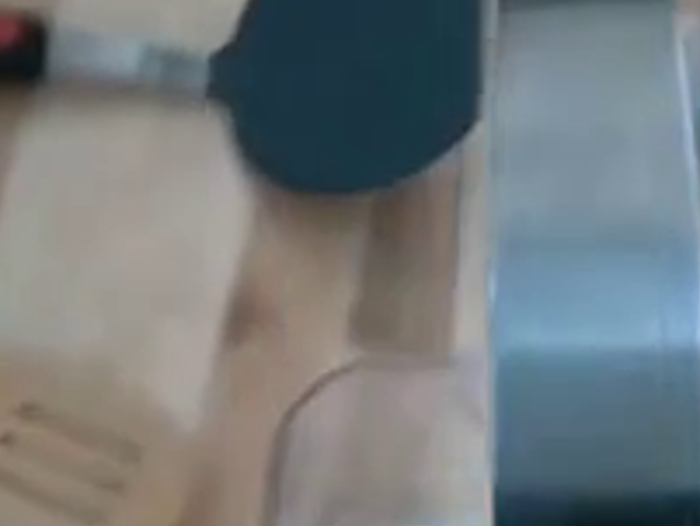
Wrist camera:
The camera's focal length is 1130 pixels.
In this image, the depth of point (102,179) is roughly 43.5 cm.
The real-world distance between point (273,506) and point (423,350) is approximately 7.9 cm.
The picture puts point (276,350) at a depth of 41.1 cm.
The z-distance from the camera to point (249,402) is 40.1 cm.
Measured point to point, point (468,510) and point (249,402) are 8.5 cm apart.
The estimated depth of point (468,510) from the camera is 38.9 cm.
